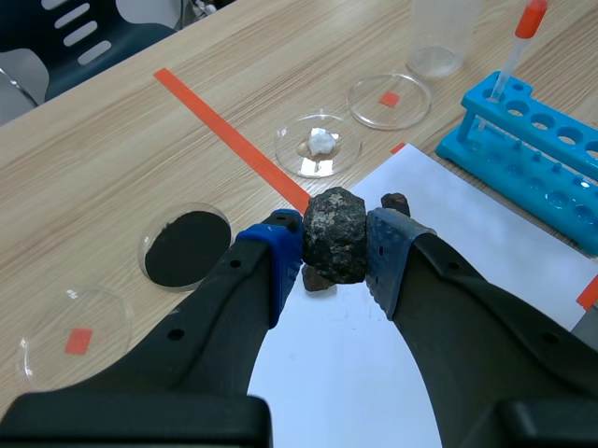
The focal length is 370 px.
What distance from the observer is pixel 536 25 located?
23.9 cm

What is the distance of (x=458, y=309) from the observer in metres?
0.091

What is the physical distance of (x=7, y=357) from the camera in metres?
0.304

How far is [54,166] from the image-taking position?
1.372 ft

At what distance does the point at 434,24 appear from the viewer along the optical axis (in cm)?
38.1

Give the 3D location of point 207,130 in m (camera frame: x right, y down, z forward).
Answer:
(-0.109, -0.116, 0.423)

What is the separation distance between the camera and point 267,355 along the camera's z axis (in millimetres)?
284

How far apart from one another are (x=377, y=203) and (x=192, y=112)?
0.255 meters

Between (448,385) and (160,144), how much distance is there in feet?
1.329

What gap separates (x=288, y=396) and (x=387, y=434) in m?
0.073

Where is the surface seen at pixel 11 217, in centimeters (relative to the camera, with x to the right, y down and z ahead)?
(-30.8, -1.5, 38.5)

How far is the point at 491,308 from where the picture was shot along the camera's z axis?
8.1 cm

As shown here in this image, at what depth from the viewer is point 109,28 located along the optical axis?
1048 millimetres

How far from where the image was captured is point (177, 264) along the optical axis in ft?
1.089

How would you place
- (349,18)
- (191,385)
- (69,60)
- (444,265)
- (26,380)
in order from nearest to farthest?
(191,385) → (444,265) → (26,380) → (349,18) → (69,60)

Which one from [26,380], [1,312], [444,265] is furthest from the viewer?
[1,312]

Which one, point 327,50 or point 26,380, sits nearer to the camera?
point 26,380

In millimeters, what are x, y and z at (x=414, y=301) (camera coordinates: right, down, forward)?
(34, 22, 113)

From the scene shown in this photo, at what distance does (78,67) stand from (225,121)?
86.7 centimetres

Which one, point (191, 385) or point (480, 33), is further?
point (480, 33)

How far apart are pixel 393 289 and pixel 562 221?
25.7 centimetres

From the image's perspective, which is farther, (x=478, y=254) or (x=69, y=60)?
(x=69, y=60)

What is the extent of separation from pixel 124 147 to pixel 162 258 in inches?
6.54
